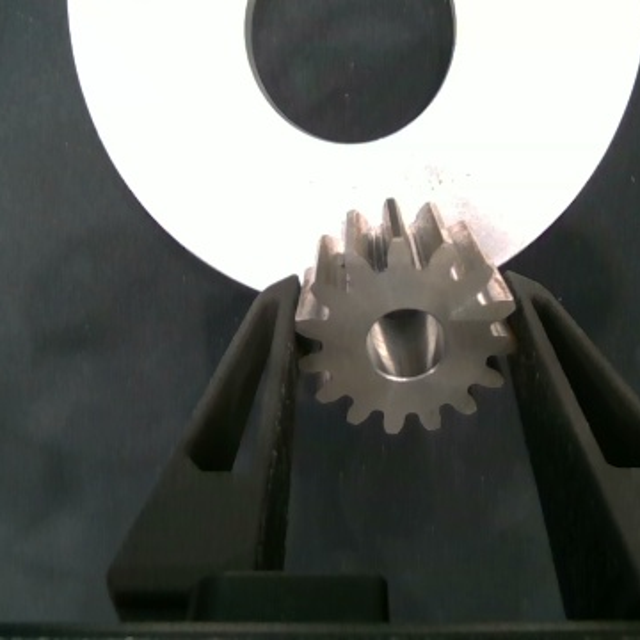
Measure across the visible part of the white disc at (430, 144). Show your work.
Physical size ≈ 12.7 cm
Endpoints: (104, 144), (608, 144)
Size in the image = 608 − 104 = 504 px
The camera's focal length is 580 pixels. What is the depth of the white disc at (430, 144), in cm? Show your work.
Depth = focal length × physical size ÷ size in the image = 580 × 12.7 ÷ 504 = 14.6 cm
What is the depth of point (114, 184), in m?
0.160
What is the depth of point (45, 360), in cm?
18.1
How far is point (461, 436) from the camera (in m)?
0.177
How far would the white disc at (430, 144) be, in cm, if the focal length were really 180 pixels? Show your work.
Depth = focal length × physical size ÷ size in the image = 180 × 12.7 ÷ 504 = 4.5 cm
